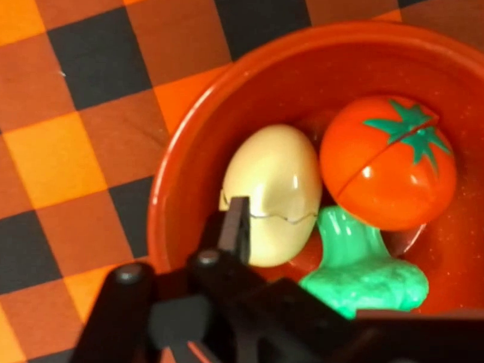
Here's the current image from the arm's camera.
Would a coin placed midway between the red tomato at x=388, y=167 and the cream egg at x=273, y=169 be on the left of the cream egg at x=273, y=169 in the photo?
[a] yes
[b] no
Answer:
[b] no
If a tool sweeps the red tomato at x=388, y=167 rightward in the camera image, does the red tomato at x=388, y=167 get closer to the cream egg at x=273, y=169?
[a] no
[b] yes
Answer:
[a] no
